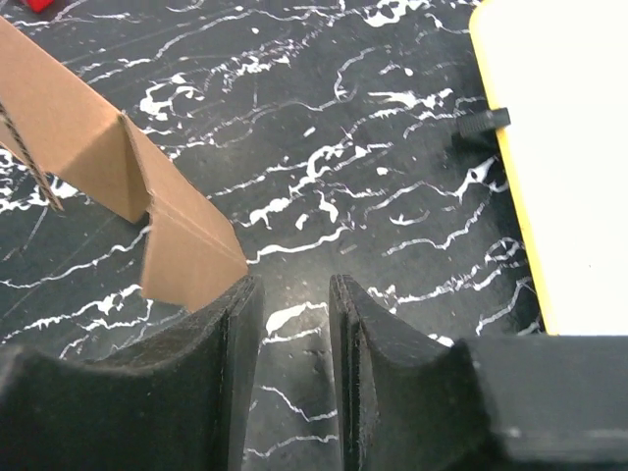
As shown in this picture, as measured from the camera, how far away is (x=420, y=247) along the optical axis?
255mm

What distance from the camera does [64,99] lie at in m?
0.127

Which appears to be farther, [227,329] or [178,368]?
[227,329]

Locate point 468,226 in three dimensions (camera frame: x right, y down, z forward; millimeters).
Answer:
(104, -9, 261)

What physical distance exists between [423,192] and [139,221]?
7.56 inches

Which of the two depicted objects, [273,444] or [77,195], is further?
[77,195]

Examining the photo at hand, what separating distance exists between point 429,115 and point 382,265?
123mm

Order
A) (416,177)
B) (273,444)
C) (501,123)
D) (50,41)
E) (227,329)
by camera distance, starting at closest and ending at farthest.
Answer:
(227,329) < (273,444) < (501,123) < (416,177) < (50,41)

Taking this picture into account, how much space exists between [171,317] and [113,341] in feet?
0.119

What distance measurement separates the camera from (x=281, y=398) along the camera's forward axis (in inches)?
8.81

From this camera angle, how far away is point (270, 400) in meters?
0.223

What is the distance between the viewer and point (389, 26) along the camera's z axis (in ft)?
1.027

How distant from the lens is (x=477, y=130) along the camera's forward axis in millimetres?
249

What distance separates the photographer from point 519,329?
0.791 ft

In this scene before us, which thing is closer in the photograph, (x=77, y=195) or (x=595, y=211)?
(x=595, y=211)

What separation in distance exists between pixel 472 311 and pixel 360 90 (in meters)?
0.178

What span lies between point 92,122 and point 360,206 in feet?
0.566

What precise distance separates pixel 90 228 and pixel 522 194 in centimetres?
27.7

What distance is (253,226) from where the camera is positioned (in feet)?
0.838

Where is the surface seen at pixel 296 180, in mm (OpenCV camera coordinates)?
(-12, -41, 267)

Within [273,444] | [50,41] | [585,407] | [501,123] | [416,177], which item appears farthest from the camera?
[50,41]

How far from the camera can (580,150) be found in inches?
8.90

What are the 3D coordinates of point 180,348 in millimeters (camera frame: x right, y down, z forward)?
(-27, 22, 78)
